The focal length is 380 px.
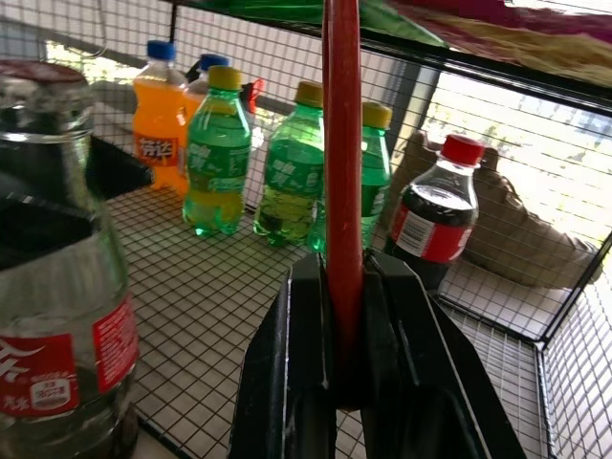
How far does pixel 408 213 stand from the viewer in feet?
0.95

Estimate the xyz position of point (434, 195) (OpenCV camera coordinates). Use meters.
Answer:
(0.099, -0.025, 0.280)

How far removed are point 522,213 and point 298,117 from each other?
0.919 ft

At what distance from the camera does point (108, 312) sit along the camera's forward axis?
0.14 metres

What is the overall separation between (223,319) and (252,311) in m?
0.03

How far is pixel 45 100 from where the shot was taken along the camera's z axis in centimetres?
11.3

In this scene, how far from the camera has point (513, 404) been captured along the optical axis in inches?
10.64

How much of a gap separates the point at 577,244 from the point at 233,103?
15.69 inches

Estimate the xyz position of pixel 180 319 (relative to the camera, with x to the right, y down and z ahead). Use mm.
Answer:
(-88, 65, 272)

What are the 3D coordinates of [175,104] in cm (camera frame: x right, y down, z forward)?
(-13.1, -13.1, 39.2)

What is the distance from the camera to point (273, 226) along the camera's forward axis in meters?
0.37

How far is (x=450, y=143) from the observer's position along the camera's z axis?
27.3 centimetres

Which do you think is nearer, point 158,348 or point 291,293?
point 291,293

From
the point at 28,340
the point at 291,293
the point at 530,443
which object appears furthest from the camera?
the point at 530,443

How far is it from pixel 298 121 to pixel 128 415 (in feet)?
0.85

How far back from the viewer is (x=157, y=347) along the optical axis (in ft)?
0.81

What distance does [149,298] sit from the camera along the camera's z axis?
0.928ft

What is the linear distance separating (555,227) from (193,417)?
0.43 metres

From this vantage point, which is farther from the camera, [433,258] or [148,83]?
[148,83]

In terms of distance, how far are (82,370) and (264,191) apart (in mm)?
241

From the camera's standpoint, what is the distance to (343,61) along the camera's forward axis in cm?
7.1

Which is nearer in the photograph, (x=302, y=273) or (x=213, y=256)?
(x=302, y=273)

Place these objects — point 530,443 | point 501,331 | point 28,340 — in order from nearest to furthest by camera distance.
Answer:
point 28,340 < point 530,443 < point 501,331
